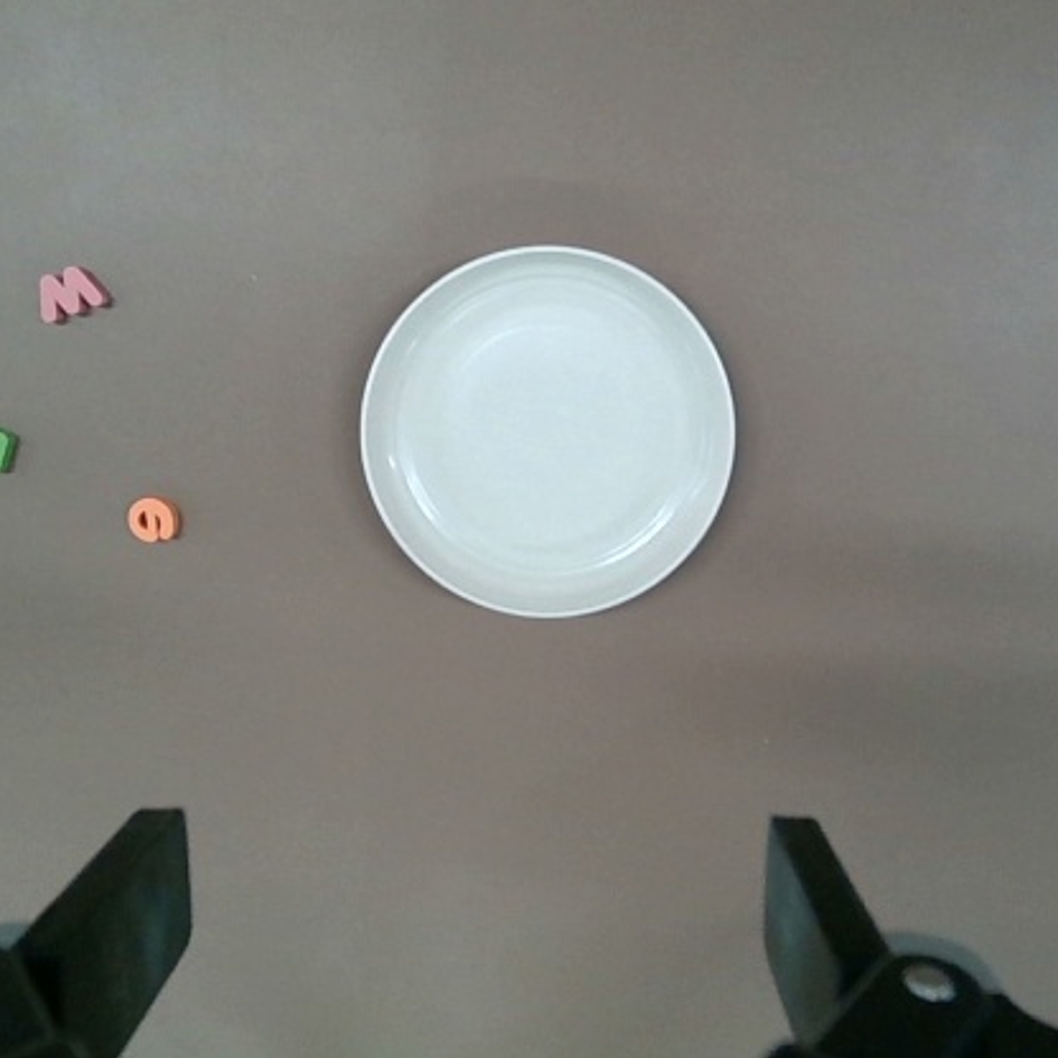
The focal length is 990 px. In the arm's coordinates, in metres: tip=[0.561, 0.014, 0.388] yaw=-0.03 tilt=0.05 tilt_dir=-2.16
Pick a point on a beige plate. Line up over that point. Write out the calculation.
Beige plate: at (550, 431)
Where the gripper would land: (542, 476)
Error right in the image ≈ 0.004 m
Error up in the image ≈ 0.025 m
Image right, in the arm's axes = (cos(yaw), sin(yaw)) = (cos(-0.03), sin(-0.03)) = (1.000, -0.030)
Image up, in the arm's axes = (-sin(yaw), cos(yaw)) = (0.030, 1.000)
Move = error right × image right + error up × image up = 0.004 × (1.000, -0.030) + 0.025 × (0.030, 1.000) = (0.005, 0.025) m
New position = tip + move = (0.561, 0.014) + (0.005, 0.025) = (0.566, 0.039) m
Length of the move = √(0.005² + 0.025²) = 0.025 m
Lined up already (within 0.02 m)? 0.025 ≥ 0.02, so no
